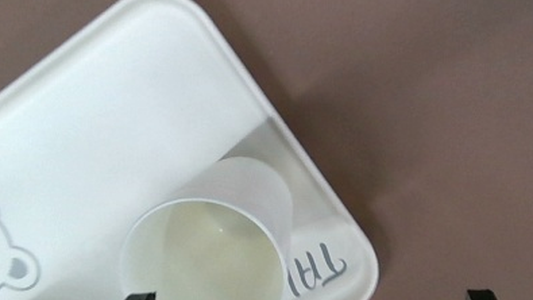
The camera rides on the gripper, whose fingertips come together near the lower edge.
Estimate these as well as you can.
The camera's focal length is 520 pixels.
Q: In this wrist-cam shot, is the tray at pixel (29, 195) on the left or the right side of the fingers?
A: left
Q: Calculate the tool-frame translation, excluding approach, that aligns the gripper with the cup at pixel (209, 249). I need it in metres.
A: 0.07 m to the left and 0.04 m down
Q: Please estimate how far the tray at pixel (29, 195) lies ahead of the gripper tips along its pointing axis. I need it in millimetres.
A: about 155 mm
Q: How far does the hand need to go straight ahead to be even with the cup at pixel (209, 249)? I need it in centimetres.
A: about 13 cm
